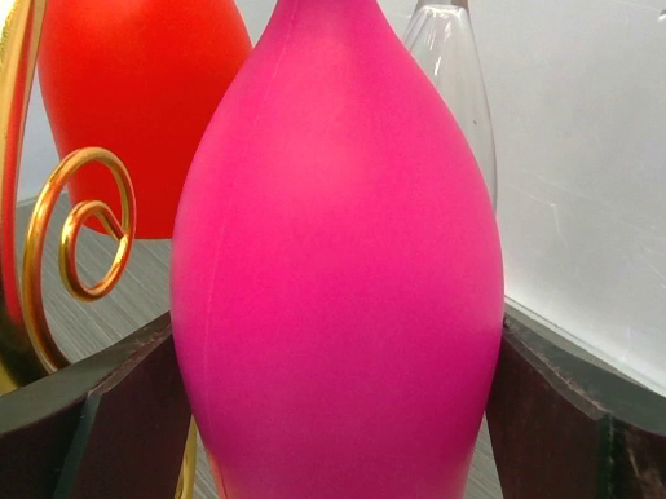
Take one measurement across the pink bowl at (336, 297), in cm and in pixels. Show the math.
Physical size ≈ 5.9 cm
Edge pixels: (173, 245), (499, 245)
Size in the image = 499 - 173 = 326 px
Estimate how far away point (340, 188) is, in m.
0.087
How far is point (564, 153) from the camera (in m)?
0.413
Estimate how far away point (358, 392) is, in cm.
9.4
